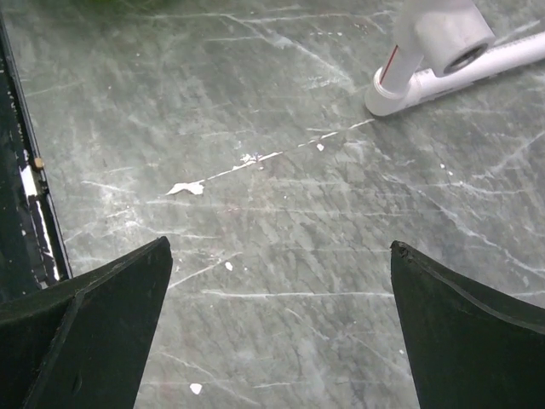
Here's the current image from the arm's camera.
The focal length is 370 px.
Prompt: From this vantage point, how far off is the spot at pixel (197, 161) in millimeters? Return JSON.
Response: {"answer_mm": 359}

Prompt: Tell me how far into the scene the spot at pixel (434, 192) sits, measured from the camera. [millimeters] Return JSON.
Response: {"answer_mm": 350}

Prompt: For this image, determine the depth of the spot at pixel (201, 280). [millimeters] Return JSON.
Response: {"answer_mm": 338}

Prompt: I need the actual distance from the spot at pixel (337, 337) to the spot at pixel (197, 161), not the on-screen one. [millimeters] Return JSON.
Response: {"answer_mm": 209}

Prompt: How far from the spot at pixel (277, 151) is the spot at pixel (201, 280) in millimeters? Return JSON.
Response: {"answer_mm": 140}

